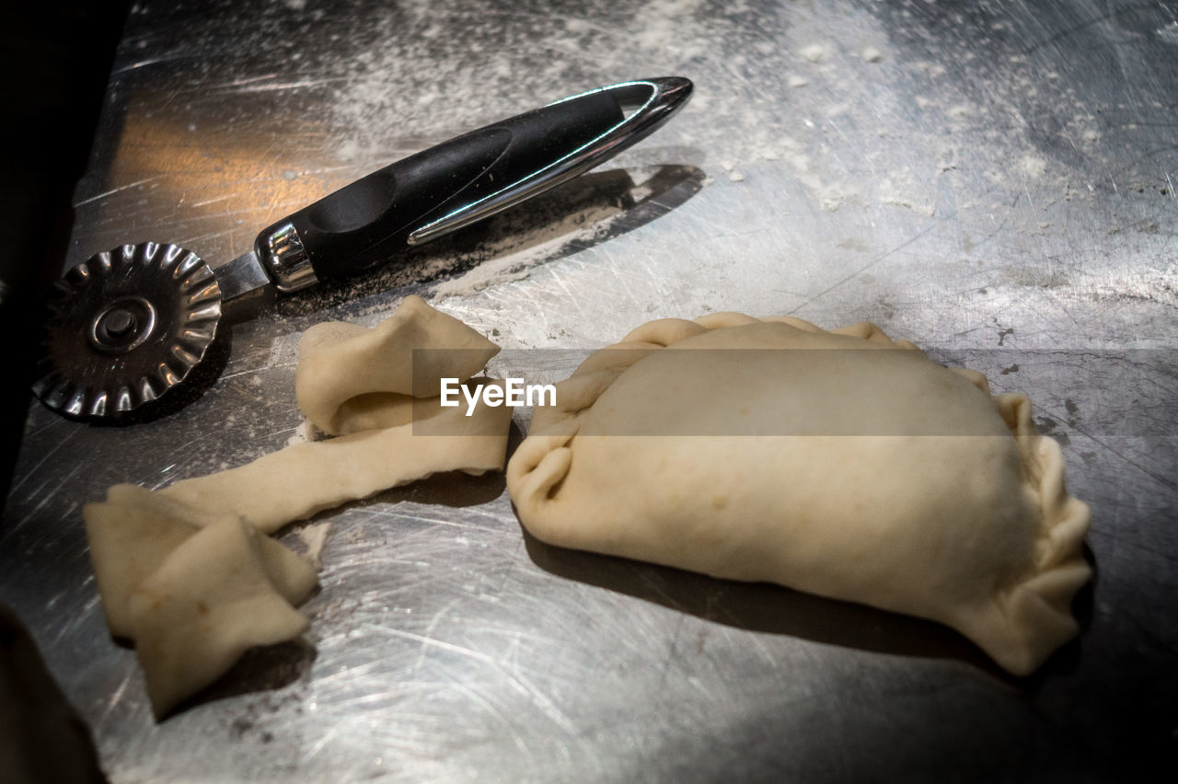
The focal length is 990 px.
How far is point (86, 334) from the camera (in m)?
0.261
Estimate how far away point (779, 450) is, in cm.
21.4
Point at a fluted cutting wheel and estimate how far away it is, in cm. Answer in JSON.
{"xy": [125, 329], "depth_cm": 25.9}
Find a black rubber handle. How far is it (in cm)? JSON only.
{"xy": [438, 184], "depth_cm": 26.3}
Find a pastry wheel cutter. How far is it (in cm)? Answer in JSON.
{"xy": [330, 236], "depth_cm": 26.2}
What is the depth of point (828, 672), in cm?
22.8
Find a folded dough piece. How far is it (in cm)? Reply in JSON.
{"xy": [824, 492], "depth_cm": 21.1}
